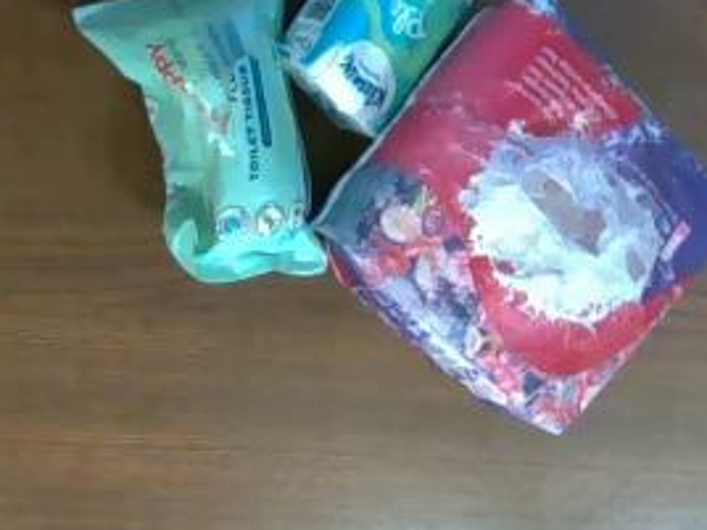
how much farther the spot at pixel [684, 504] is than the spot at pixel [695, 251] = 82 millimeters
the spot at pixel [642, 212] to the spot at pixel [684, 504] straight line = 176 millimeters
depth to the spot at pixel [642, 212] = 353 millimeters
camera range to the spot at pixel [404, 402] = 397 millimeters
range the spot at pixel [98, 206] to the spot at pixel [695, 251] = 238 millimeters
